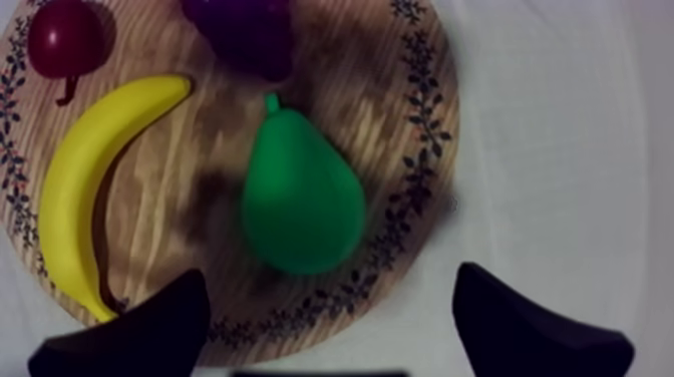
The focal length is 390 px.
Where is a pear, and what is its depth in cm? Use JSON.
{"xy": [300, 194], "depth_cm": 17.1}
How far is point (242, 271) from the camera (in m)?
0.217
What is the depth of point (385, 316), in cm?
24.1
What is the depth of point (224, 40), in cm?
17.7
